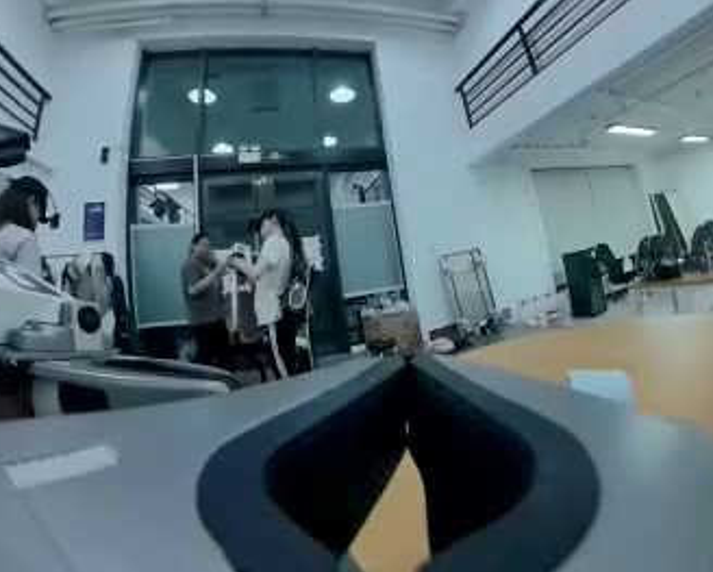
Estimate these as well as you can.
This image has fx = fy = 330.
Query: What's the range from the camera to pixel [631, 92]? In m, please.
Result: 2.14 m
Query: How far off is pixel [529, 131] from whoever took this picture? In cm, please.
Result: 276 cm
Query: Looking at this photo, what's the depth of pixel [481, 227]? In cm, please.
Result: 365 cm
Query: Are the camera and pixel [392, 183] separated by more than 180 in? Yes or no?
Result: no
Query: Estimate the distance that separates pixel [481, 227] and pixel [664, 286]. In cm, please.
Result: 213 cm
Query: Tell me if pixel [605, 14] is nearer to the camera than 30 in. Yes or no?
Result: no
